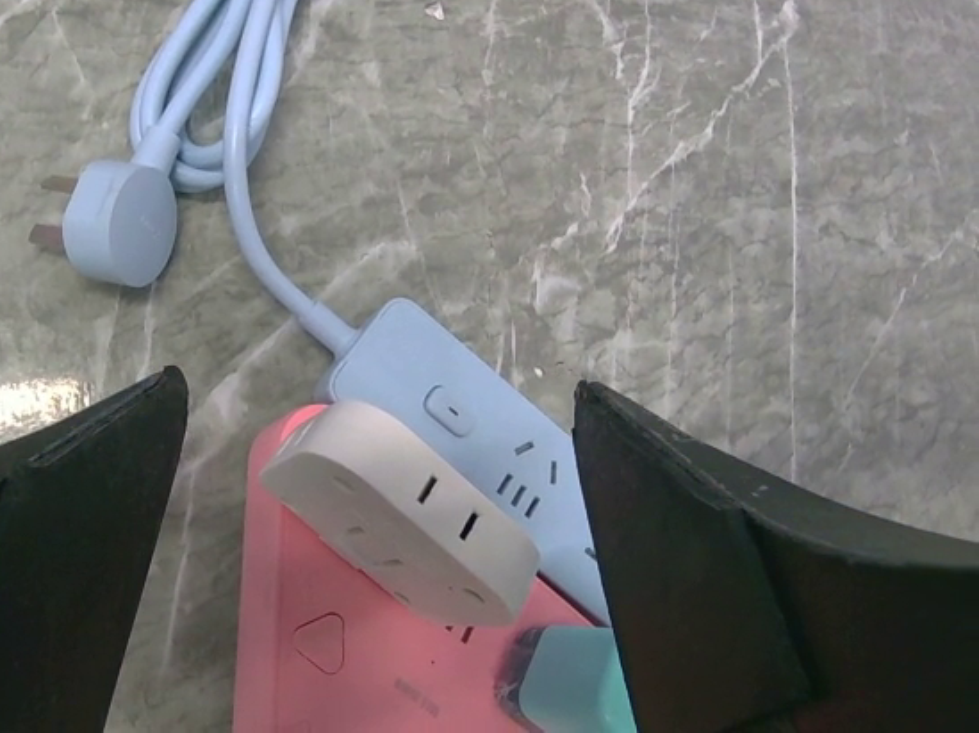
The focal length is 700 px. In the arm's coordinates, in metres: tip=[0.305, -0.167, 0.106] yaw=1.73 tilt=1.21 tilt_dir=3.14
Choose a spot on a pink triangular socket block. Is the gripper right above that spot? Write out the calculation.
Pink triangular socket block: pixel (334, 657)
Where the gripper would land: (364, 398)
Offset right in the image ≈ 0.010 m, after correcting for the viewing angle (in raw pixels, the point is left of the landing spot)
Offset up in the image ≈ -0.061 m
Image right, in the arm's axes = (cos(yaw), sin(yaw)) = (cos(1.73), sin(1.73)) = (-0.159, 0.987)
Image up, in the arm's axes = (-sin(yaw), cos(yaw)) = (-0.987, -0.159)
Move = offset right × image right + offset up × image up = 0.010 × (-0.159, 0.987) + (-0.061) × (-0.987, -0.159) = (0.059, 0.020) m
Target = tip + move = (0.305, -0.167) + (0.059, 0.020) = (0.364, -0.147) m
Length of the move = √(0.059² + 0.020²) = 0.062 m
Lined up (within 0.02 m)? 0.062 ≥ 0.02, so no
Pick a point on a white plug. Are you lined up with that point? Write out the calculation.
White plug: pixel (355, 473)
Where the gripper would land: (364, 398)
Offset right in the image ≈ -0.003 m
Offset up in the image ≈ -0.017 m
Image right, in the arm's axes = (cos(yaw), sin(yaw)) = (cos(1.73), sin(1.73)) = (-0.159, 0.987)
Image up, in the arm's axes = (-sin(yaw), cos(yaw)) = (-0.987, -0.159)
Move = offset right × image right + offset up × image up = -0.003 × (-0.159, 0.987) + (-0.017) × (-0.987, -0.159) = (0.017, 0.000) m
Target = tip + move = (0.305, -0.167) + (0.017, 0.000) = (0.322, -0.167) m
Length of the move = √(0.017² + 0.000²) = 0.017 m
Lined up (within 0.02 m)? 0.017 < 0.02, so yes
